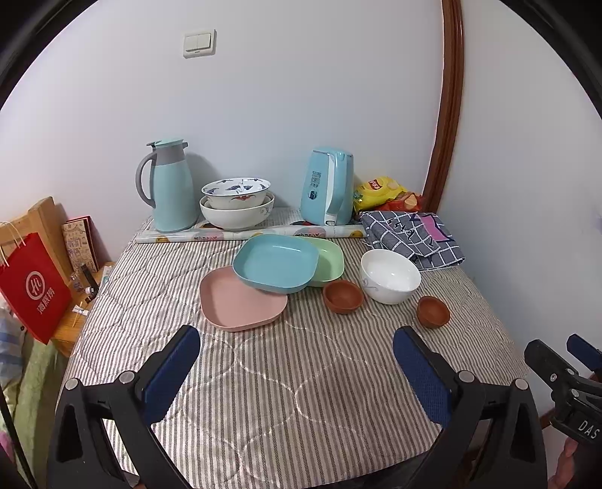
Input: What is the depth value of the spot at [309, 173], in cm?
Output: about 57.5 cm
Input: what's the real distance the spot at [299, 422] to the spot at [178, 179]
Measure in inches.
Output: about 22.1 in
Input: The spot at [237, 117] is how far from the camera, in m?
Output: about 0.534 m
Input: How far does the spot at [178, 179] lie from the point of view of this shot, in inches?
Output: about 19.4 in
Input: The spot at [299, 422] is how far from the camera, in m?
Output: about 0.237 m
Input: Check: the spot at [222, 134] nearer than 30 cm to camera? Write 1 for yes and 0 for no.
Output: 0
